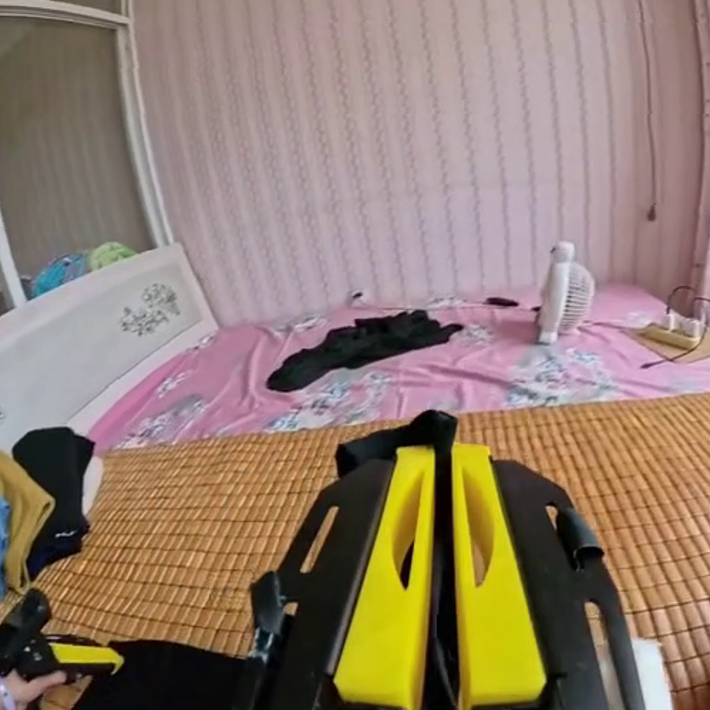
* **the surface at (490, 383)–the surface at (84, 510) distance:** 1.161 metres
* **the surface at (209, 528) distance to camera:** 0.763 metres
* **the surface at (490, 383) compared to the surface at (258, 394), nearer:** the surface at (490, 383)
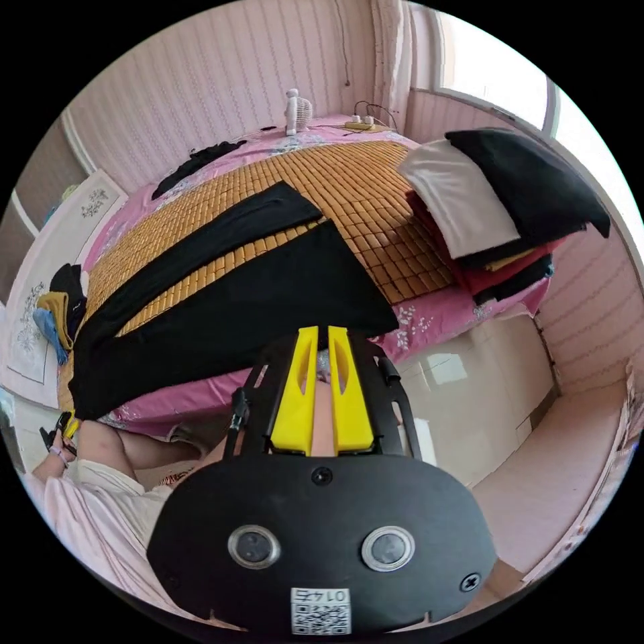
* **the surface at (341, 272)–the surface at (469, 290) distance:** 0.227 metres
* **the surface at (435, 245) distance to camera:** 0.338 metres
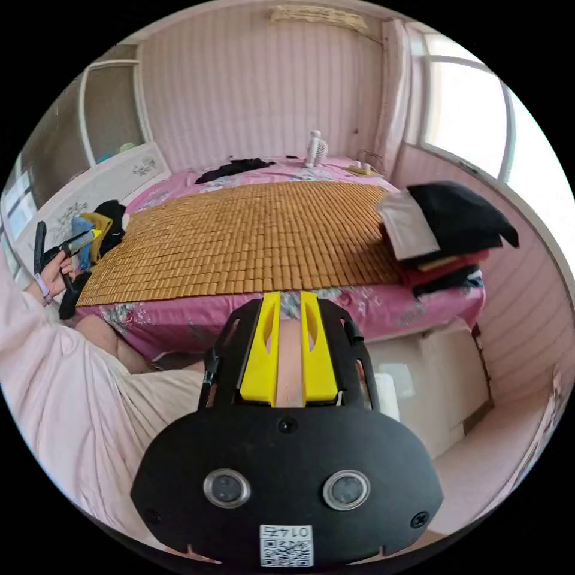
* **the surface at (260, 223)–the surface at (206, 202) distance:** 0.464 metres
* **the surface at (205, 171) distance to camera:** 1.310 metres
